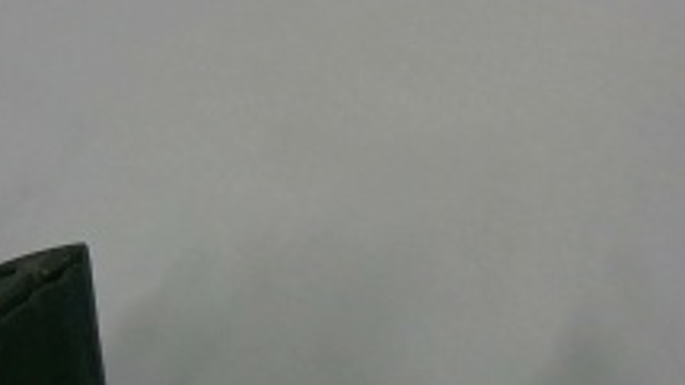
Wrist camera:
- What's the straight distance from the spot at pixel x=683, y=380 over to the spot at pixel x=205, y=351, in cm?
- About 10.6 centimetres.
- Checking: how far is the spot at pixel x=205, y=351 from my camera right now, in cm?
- About 14.8 centimetres.
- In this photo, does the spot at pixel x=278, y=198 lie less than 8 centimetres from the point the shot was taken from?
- No.
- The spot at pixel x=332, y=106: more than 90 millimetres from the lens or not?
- Yes.
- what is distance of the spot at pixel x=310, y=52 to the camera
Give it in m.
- About 0.207 metres.
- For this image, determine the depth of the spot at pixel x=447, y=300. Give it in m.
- About 0.158 metres.
